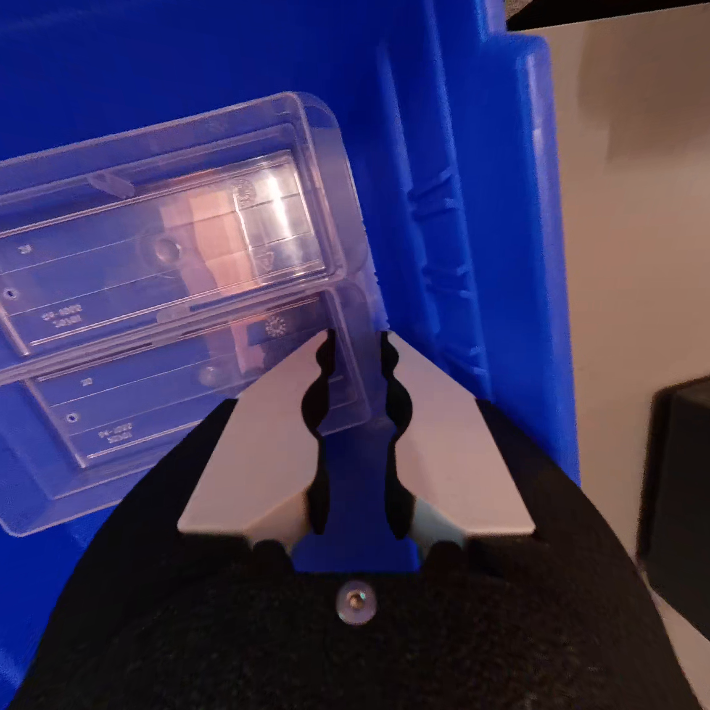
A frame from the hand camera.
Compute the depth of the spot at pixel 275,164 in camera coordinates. 14.3 cm
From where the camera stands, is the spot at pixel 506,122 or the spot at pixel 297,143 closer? The spot at pixel 506,122
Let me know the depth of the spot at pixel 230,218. 14.6 cm
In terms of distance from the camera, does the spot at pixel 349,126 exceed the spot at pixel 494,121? Yes
